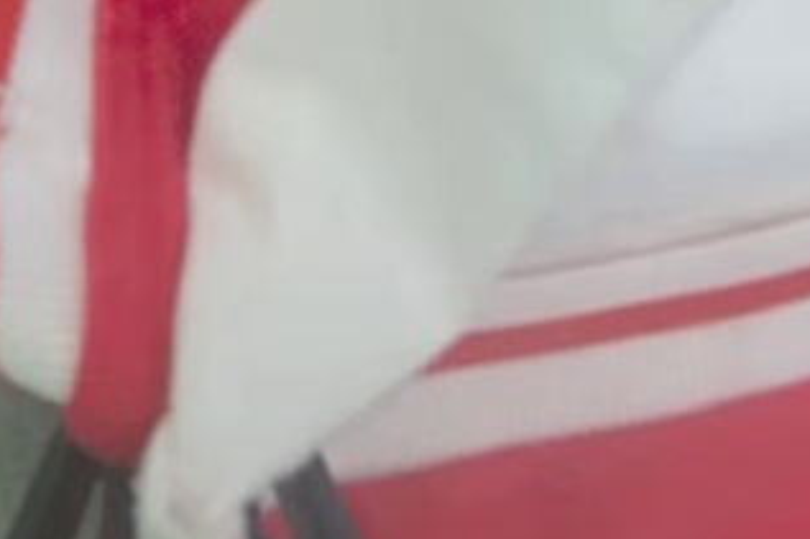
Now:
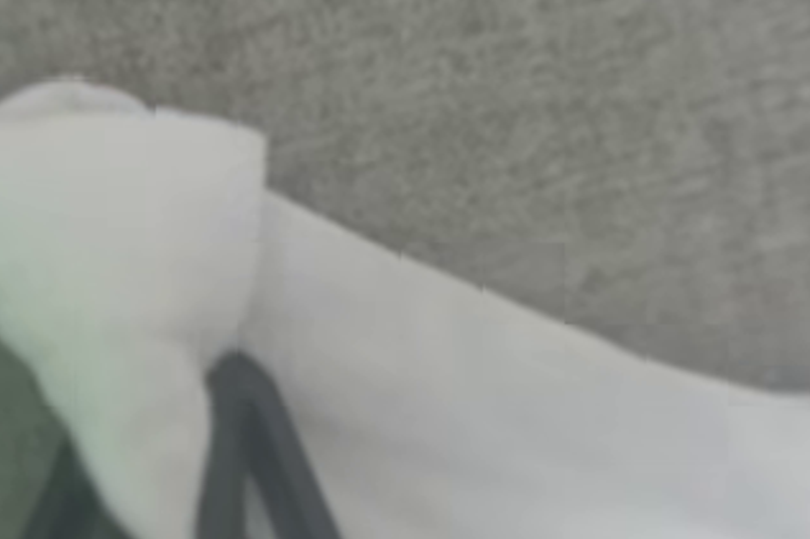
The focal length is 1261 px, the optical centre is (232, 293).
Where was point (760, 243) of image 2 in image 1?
out of view
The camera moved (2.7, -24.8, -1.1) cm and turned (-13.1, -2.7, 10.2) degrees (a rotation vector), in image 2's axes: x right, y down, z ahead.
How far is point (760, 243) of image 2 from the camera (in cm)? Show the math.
Same point in image 1: out of view, so can't triangulate
Estimated depth ≈ 11.2 cm
